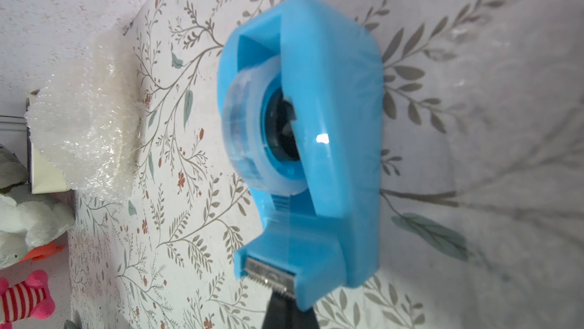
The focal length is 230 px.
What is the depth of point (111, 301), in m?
0.370
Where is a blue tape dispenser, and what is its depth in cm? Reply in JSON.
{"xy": [301, 76], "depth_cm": 6.8}
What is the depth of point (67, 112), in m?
0.247
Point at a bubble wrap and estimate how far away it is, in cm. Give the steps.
Location: (83, 115)
Opposite edges: (75, 189), (91, 44)
Apparent size = sqrt((91 - 75)^2 + (189 - 44)^2) = 146 px
Actual size ≈ 15.2 cm
Depth = focal length * actual size / apparent size = 230 * 15.2 / 146 = 23.9 cm
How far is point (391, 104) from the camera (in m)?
0.092
